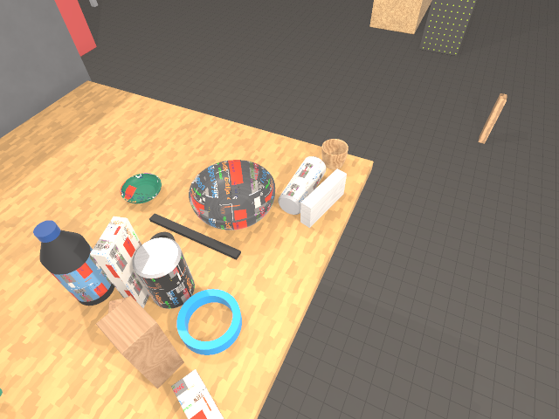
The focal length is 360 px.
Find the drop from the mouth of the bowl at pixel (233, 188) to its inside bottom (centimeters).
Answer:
6
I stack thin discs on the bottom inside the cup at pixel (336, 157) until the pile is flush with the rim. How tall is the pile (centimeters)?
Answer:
4
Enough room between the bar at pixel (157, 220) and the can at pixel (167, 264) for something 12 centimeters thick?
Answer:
No.
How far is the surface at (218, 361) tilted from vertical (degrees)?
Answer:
90
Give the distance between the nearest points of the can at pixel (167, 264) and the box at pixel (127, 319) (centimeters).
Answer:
5
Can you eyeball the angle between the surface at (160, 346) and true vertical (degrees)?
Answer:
0
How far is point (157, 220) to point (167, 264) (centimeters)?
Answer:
21
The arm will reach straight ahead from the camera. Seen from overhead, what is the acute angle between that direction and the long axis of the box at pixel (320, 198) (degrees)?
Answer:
42
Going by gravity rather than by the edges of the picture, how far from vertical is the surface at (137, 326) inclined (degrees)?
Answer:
90
